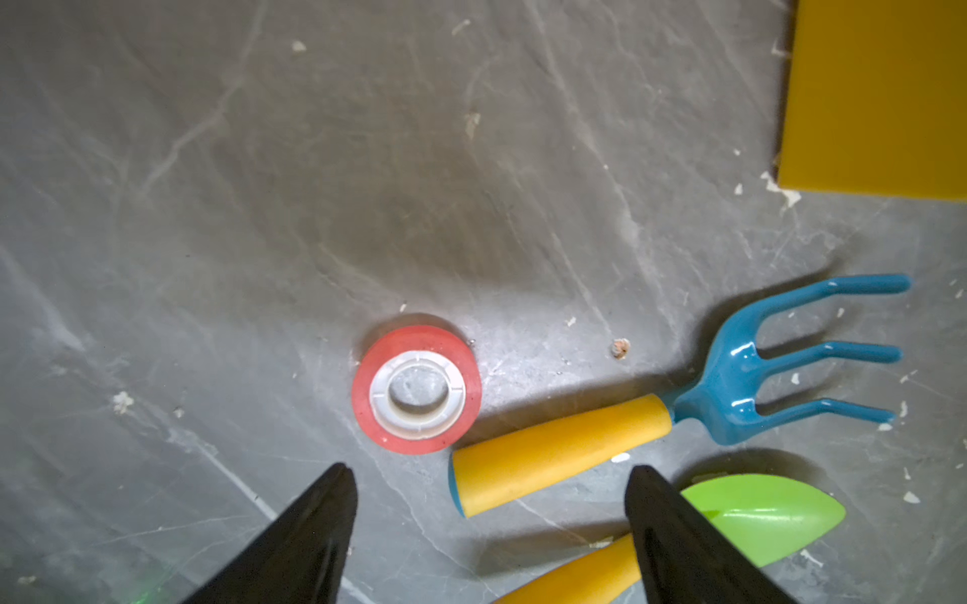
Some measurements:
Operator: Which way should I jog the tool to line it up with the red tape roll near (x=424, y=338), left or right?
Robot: Left.
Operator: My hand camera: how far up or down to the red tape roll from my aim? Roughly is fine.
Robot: Up: 1 centimetre.
